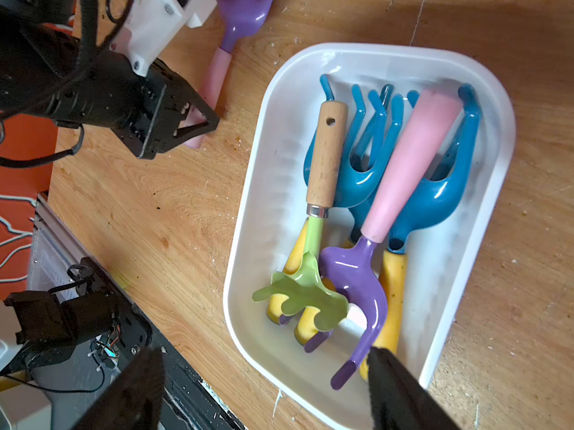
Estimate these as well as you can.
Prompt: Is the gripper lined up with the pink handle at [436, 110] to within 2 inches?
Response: no

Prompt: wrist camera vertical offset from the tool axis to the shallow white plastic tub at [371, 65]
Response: 2.8 inches up

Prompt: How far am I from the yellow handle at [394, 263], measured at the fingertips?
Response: 6.3 inches

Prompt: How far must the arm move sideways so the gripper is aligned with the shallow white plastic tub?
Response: 2.6 inches right

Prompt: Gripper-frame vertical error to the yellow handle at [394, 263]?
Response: 2.1 inches down

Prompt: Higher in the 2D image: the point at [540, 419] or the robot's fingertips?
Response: the robot's fingertips

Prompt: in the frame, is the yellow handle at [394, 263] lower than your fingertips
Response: no

